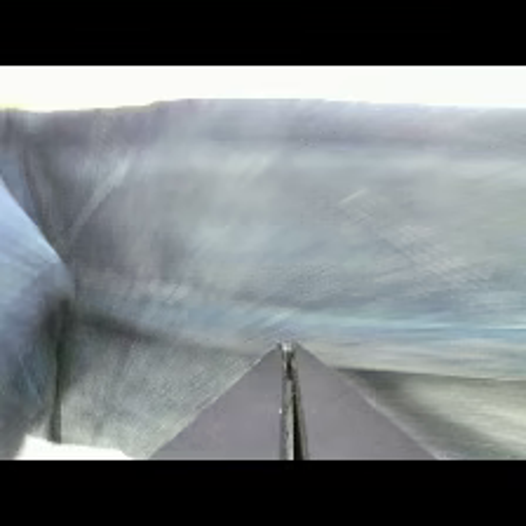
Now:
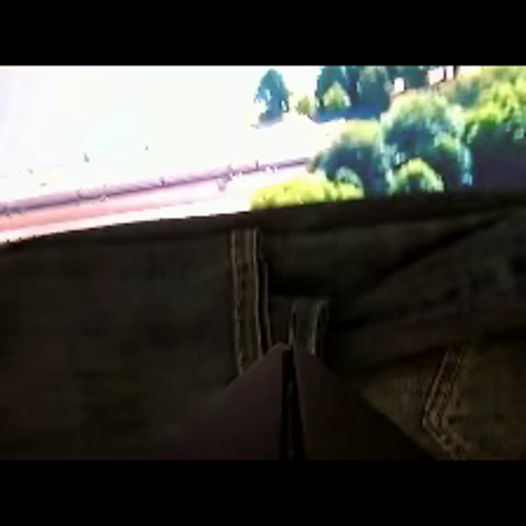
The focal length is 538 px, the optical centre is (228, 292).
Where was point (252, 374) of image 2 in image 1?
on the gripper
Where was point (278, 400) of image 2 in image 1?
on the gripper
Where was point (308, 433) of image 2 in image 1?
on the gripper
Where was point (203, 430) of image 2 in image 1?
on the gripper
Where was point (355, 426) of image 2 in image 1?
on the gripper
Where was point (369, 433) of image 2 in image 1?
on the gripper
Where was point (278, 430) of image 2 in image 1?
on the gripper
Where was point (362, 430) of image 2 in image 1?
on the gripper
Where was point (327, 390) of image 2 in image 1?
on the gripper
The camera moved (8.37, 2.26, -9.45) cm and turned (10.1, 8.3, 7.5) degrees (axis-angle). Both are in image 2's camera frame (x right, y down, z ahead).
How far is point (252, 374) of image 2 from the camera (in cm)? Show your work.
Match in image 1: it moves with the camera, so can't triangulate
Estimated depth ≈ 13.9 cm
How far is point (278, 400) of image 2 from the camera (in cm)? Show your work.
Match in image 1: it moves with the camera, so can't triangulate
Estimated depth ≈ 12.4 cm
